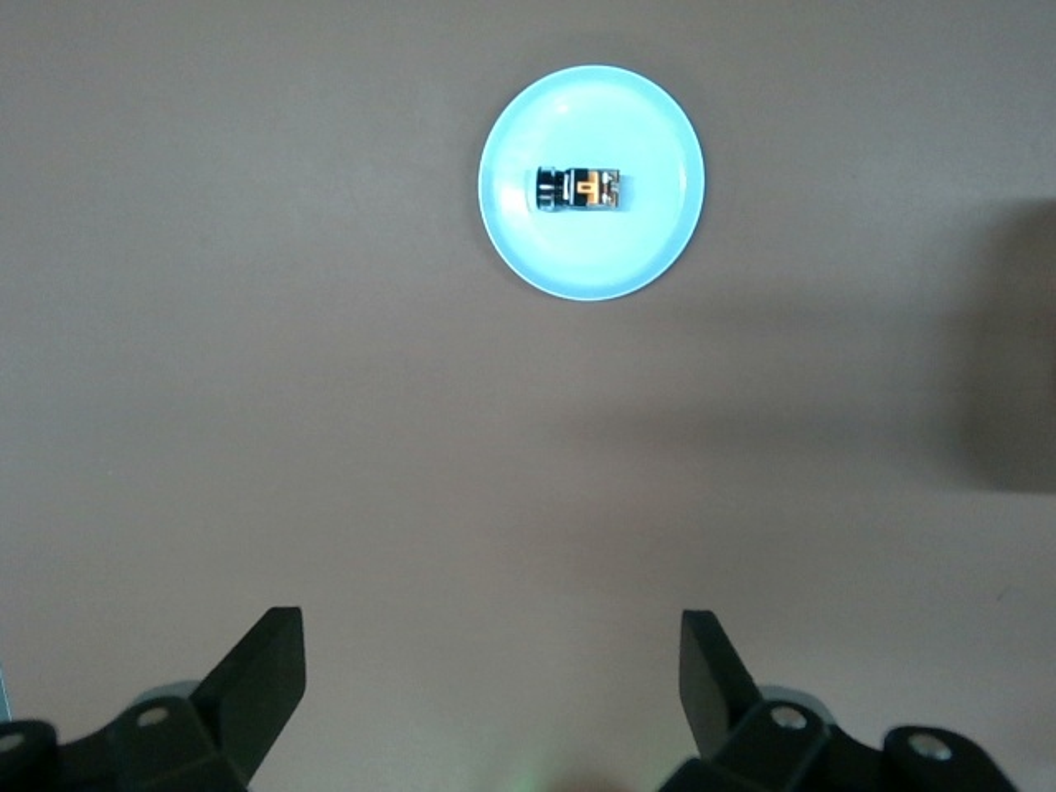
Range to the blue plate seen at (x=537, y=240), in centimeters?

55.2 centimeters

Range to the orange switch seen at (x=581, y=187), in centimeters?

51.0 centimeters

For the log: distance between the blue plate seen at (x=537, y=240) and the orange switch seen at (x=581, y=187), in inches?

2.5 inches

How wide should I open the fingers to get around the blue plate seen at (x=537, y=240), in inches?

7.4 inches

